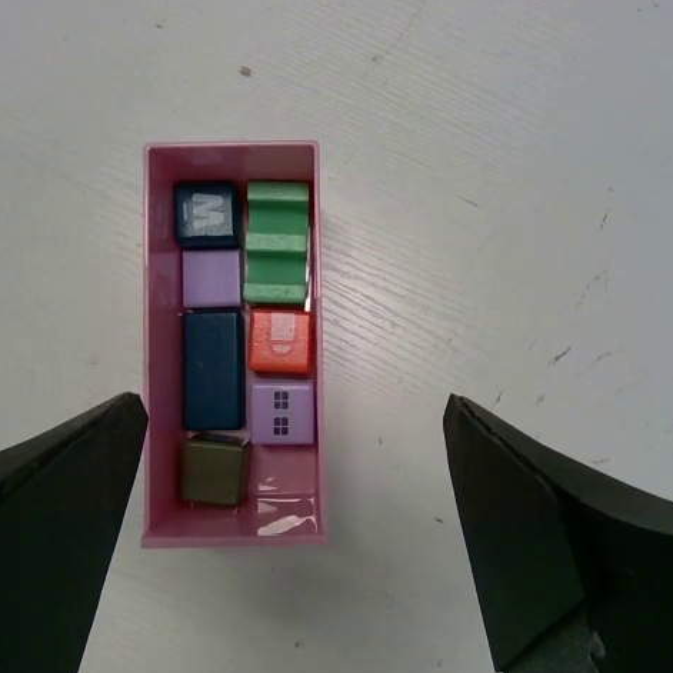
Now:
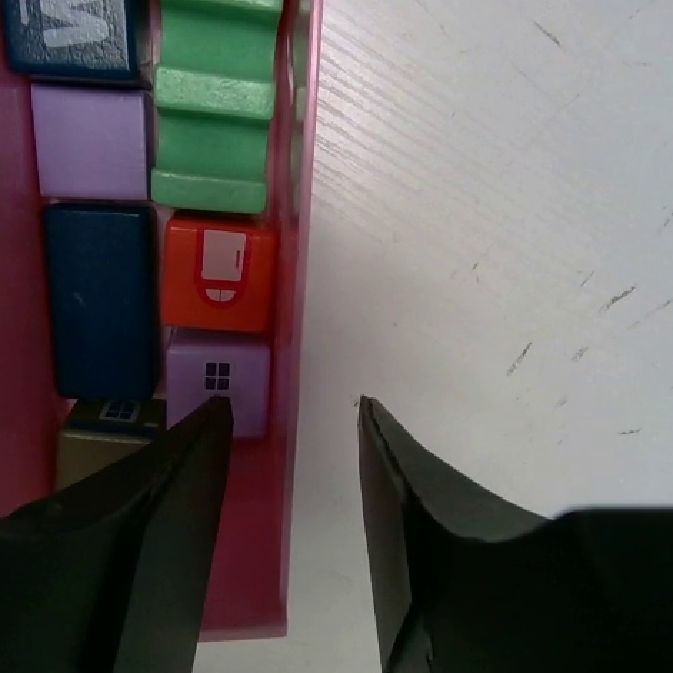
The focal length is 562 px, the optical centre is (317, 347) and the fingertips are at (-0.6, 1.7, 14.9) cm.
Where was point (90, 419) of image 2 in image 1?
[204, 438]
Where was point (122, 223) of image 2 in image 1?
[226, 318]
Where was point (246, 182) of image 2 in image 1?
[294, 286]
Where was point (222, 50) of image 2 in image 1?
[279, 222]
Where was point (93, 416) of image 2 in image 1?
[205, 436]
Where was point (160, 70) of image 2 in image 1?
[248, 234]
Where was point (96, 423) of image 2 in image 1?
[207, 439]
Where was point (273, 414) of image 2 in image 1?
[317, 426]
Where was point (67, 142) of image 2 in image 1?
[199, 277]
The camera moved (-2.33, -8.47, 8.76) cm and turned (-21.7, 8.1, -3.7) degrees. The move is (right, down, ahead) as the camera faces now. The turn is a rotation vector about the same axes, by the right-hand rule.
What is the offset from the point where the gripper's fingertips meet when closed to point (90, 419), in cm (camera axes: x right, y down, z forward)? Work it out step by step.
Match in image 1: (204, 438)
Lens distortion: small
Without the rotation = (204, 438) rotated by (21.7, -8.1, 3.7) degrees = (116, 211)
Shift in y = 211 − 419 = -208 px
Pixels from centre = 211 − 347 = -136 px
Depth = (focal length × move down − pixels from centre × move ahead) / shift = (562 × (-8.47) − (-136) × 8.76) / (-208) = (-4760.14 − (-1191.36)) / (-208) = -3568.78 / (-208) = 17.2 cm
Right of the camera = (x − centre x) × depth / focal length = (90 − 317) × 17.2 / 562 = -6.9 cm
Down from the camera = (y − centre y) × depth / focal length = (419 − 347) × 17.2 / 562 = 2.2 cm
Offset = (right, down, depth) − fingertips = (-6.9, 2.2, 17.2) − (-0.6, 1.7, 14.9) = (-6.3, 0.5, 2.3) cm
Would closing now pinch that exact spot? no
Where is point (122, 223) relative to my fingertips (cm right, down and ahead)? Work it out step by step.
Match in image 1: (226, 318)
Lens distortion: small
Without the rotation = (226, 318) rotated by (21.7, -8.1, 3.7) degrees = (137, 74)
Shift in y = 74 − 223 = -149 px
Pixels from centre = 74 − 347 = -273 px
Depth = (focal length × move down − pixels from centre × move ahead) / shift = (562 × (-8.47) − (-273) × 8.76) / (-149) = (-4760.14 − (-2391.48)) / (-149) = -2368.66 / (-149) = 15.9 cm
Right of the camera = (x − centre x) × depth / focal length = (122 − 317) × 15.9 / 562 = -5.5 cm
Down from the camera = (y − centre y) × depth / focal length = (223 − 347) × 15.9 / 562 = -3.5 cm
Offset = (right, down, depth) − fingertips = (-5.5, -3.5, 15.9) − (-0.6, 1.7, 14.9) = (-4.9, -5.2, 1.0) cm
Would closing now pinch that exact spot? no
